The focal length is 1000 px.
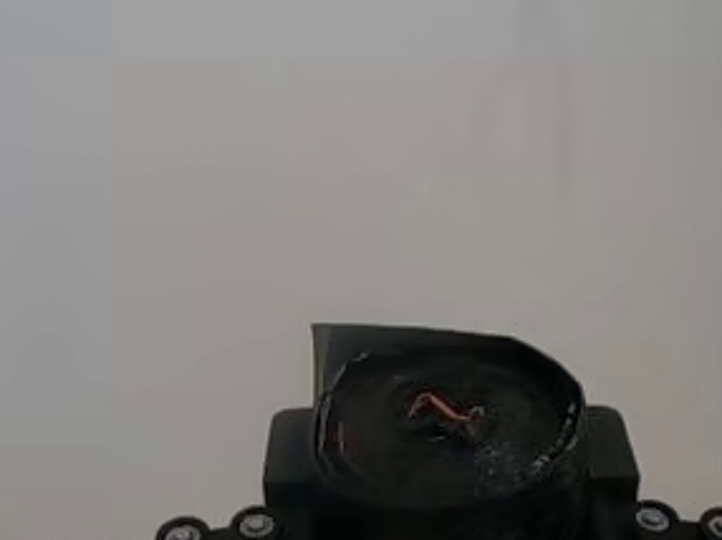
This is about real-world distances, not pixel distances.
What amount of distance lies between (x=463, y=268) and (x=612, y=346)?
0.453 feet

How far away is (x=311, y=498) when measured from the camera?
165 mm

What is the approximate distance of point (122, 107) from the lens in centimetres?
35.6

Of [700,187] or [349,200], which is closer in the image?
[349,200]

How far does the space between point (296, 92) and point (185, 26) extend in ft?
0.177

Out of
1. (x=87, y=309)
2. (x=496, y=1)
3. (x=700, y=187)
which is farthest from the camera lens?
(x=700, y=187)

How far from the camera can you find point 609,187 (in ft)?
1.809

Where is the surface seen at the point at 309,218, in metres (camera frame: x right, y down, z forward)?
(-0.020, -0.021, 0.412)

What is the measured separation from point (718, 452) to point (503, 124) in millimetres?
305

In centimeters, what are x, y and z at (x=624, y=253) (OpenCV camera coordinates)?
(15.2, -0.9, 56.4)

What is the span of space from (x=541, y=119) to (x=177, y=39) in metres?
0.212

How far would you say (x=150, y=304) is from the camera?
0.376m

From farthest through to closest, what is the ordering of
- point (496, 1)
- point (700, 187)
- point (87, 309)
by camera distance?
1. point (700, 187)
2. point (496, 1)
3. point (87, 309)

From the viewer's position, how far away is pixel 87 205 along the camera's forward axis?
0.354 m

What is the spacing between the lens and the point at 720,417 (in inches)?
25.39

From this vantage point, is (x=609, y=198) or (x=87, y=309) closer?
(x=87, y=309)

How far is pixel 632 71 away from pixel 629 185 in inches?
2.51

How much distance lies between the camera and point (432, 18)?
0.446 m

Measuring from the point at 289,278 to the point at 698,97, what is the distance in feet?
1.081

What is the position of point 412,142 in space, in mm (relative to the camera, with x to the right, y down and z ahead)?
(24, -56, 446)

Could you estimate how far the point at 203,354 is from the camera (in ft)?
1.293

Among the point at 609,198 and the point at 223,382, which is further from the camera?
the point at 609,198

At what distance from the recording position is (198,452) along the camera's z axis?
0.404 meters
